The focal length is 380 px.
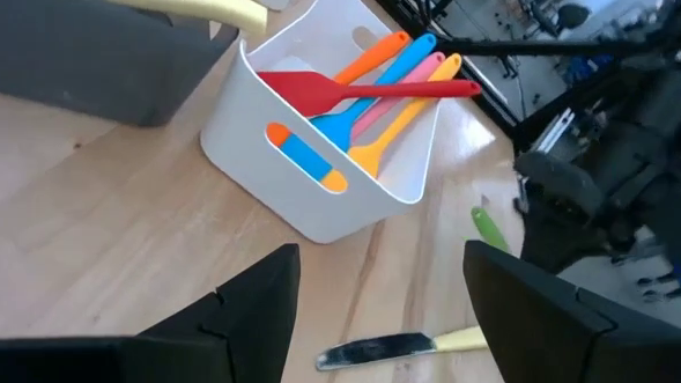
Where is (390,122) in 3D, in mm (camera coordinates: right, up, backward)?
(43, 59, -319)

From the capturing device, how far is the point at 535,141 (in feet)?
2.174

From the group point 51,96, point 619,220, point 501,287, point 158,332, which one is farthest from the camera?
point 619,220

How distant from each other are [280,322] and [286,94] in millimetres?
214

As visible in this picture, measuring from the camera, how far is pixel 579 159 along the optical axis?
30.4 cm

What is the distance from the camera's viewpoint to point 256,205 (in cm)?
25.3

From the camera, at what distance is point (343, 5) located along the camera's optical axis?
33.3 cm

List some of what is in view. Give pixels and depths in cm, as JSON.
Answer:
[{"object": "knife", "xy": [399, 347], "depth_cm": 26.5}]

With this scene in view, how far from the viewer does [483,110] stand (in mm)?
675

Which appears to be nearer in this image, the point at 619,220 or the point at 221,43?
the point at 221,43

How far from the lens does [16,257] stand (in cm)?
16.0

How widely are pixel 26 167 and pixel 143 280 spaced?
0.254 ft

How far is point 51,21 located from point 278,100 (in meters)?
0.099

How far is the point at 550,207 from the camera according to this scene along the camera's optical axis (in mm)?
289

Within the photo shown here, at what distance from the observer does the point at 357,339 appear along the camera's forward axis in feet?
0.818

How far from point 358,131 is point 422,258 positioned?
13.0cm

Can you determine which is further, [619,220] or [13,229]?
[619,220]

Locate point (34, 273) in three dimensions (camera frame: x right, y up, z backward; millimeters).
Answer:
(-132, -35, -161)
